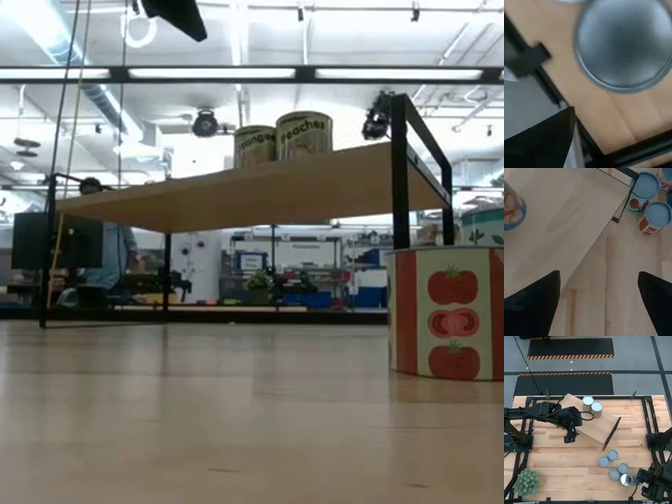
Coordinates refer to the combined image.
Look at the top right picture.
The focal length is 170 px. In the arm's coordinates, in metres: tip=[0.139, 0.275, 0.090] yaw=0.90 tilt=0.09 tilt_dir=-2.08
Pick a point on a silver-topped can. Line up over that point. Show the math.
Silver-topped can: pixel (626, 45)
Spot straight below the gripper: (629, 68)
Offset right in the picture ≈ -0.004 m
Offset up in the picture ≈ 0.043 m
Picture right, in the arm's axes = (cos(yaw), sin(yaw)) = (cos(0.90), sin(0.90)) = (0.622, 0.783)
Picture up, in the arm's axes = (-sin(yaw), cos(yaw)) = (-0.783, 0.622)
Move = offset right × picture right + offset up × picture up = -0.004 × (0.622, 0.783) + 0.043 × (-0.783, 0.622) = (-0.036, 0.024) m
Target = tip + move = (0.139, 0.275) + (-0.036, 0.024) = (0.103, 0.299) m
Length of the move = √((-0.036)² + 0.024²) = 0.043 m
Lined up before moving (within 0.02 m)? 0.043 ≥ 0.02, so no
